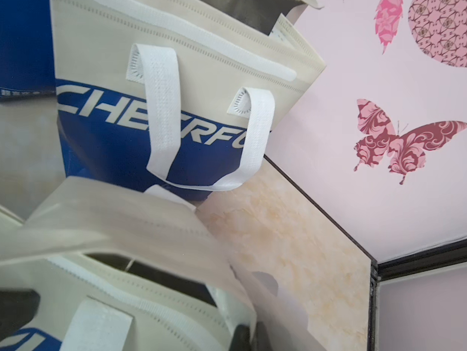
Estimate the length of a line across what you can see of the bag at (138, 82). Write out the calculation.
Physical size ≈ 18.8 cm
Edges: (55, 65), (285, 113)
Size in pixels = √((285 - 55)² + (113 - 65)²) = 235 px
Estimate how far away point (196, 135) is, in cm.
26.0
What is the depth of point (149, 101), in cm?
18.1
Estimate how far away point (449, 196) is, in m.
0.503
